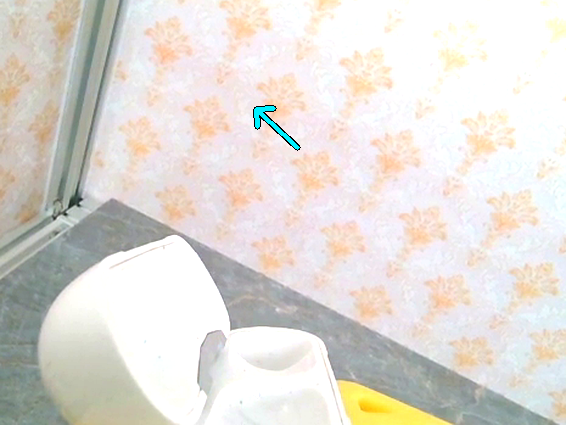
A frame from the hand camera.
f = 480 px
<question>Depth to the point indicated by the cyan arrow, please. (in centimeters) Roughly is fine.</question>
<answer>Approximately 56 cm.</answer>
